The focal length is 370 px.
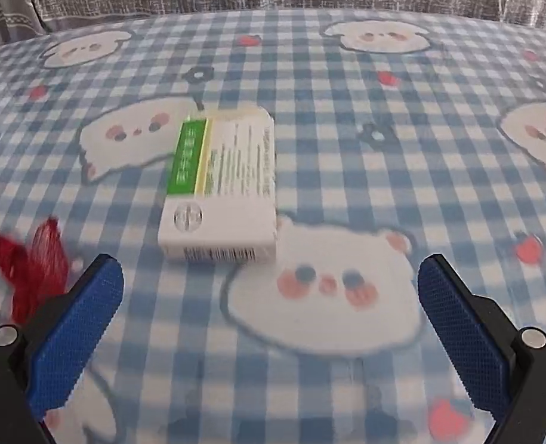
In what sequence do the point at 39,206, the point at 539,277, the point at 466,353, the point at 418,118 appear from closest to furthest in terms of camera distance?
the point at 466,353 < the point at 539,277 < the point at 39,206 < the point at 418,118

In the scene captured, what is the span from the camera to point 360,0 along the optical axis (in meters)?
0.772

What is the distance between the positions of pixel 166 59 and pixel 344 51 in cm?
17.4

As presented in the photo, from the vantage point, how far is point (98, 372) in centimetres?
16.4

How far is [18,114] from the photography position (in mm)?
287

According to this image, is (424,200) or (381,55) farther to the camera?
(381,55)

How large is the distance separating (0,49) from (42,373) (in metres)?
0.544

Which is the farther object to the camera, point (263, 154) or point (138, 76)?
point (138, 76)

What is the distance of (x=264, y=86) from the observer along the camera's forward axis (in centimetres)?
28.8

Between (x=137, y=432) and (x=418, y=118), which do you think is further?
(x=418, y=118)

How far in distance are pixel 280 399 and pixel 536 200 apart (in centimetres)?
20.9

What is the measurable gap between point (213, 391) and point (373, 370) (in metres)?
0.076

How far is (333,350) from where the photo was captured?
17.1cm

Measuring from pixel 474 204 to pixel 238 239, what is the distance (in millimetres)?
151

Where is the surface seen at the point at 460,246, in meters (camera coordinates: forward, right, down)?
(0.198, 0.110, 0.018)

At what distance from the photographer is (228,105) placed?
0.276 metres

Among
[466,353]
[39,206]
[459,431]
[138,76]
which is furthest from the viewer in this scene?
[138,76]

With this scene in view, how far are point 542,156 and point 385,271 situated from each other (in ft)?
0.575

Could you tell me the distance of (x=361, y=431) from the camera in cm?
14.7

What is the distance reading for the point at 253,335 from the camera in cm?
17.7

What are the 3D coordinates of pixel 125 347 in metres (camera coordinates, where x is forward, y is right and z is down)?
(0.172, -0.075, 0.068)

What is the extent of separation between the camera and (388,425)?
0.483ft

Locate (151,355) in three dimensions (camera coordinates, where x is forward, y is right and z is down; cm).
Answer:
(17.1, -6.0, 6.9)
